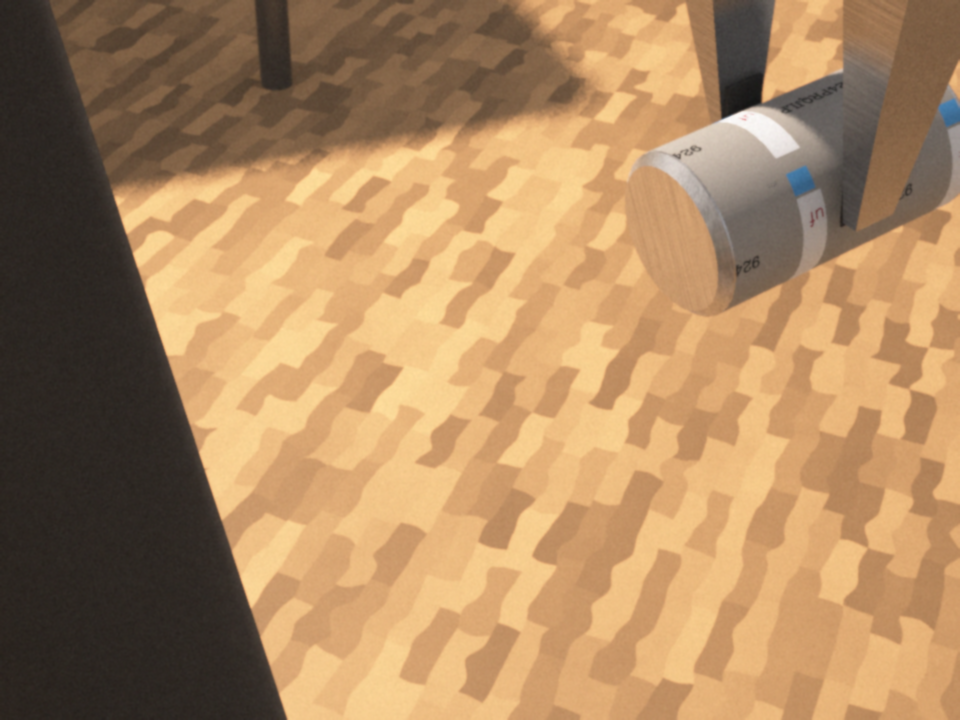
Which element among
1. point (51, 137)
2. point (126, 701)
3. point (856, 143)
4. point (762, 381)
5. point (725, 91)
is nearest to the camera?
point (51, 137)

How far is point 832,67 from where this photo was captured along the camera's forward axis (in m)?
1.33

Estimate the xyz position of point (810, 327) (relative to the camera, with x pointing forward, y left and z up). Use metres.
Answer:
(1.021, -0.231, 0.023)

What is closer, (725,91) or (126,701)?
(126,701)

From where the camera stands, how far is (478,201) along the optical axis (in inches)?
44.82

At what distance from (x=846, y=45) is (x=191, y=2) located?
103.7cm

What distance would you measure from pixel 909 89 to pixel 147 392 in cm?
32.8

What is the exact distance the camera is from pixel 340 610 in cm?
80.6

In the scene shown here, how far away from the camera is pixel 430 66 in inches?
51.69

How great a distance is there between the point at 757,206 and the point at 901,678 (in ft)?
1.20

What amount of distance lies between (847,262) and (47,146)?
3.125 feet

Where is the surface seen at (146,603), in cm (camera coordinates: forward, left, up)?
(24.9, 5.7, -4.2)

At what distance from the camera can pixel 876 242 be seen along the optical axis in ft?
3.63

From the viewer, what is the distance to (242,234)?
1.09 meters

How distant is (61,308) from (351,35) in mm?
1193

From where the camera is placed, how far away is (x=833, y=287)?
1.06 meters

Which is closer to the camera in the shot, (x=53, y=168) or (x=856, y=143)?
(x=53, y=168)

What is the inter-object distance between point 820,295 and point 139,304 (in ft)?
2.87

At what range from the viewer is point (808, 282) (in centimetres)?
106.4

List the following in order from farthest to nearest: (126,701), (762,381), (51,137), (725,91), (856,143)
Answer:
(762,381) > (725,91) > (856,143) > (126,701) > (51,137)

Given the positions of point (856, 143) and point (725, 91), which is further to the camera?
point (725, 91)

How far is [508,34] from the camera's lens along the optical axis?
136.7 centimetres

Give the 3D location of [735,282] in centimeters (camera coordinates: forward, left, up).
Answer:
(52.3, -9.2, 2.8)
